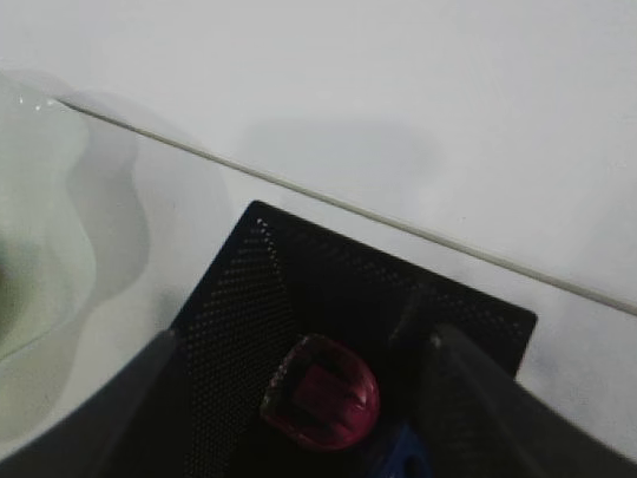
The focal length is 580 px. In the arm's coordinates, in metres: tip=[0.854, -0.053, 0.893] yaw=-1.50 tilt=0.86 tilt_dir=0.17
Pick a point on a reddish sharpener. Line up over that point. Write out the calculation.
Reddish sharpener: pixel (322, 393)
Spot straight below the gripper: (328, 403)
Offset right in the picture: about -0.003 m
Offset up in the picture: about 0.003 m
Picture right, in the arm's axes = (cos(yaw), sin(yaw)) = (cos(-1.50), sin(-1.50)) = (0.071, -0.997)
Picture up, in the arm's axes = (-sin(yaw), cos(yaw)) = (0.997, 0.071)
Move = offset right * picture right + offset up * picture up = -0.003 * (0.071, -0.997) + 0.003 * (0.997, 0.071) = (0.003, 0.003) m
Goal = tip + move = (0.854, -0.053) + (0.003, 0.003) = (0.857, -0.050) m
Length of the move = sqrt(0.003^2 + 0.003^2) = 0.004 m
Lined up before the move (within 0.02 m)? 0.004 < 0.02, so yes
